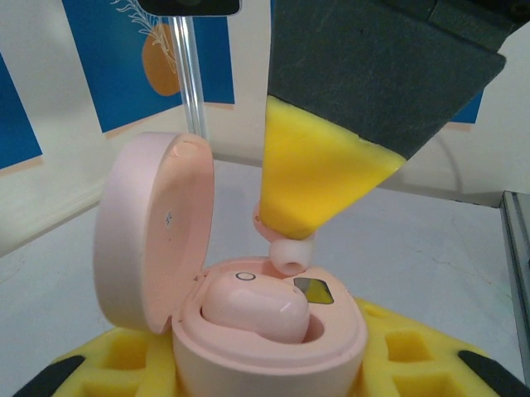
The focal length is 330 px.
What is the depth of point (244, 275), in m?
0.07
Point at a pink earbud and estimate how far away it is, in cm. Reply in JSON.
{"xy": [263, 305], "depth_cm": 6.0}
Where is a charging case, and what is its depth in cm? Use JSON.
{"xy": [162, 297], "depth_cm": 6.3}
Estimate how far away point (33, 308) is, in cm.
42.3
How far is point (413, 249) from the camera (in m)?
0.49
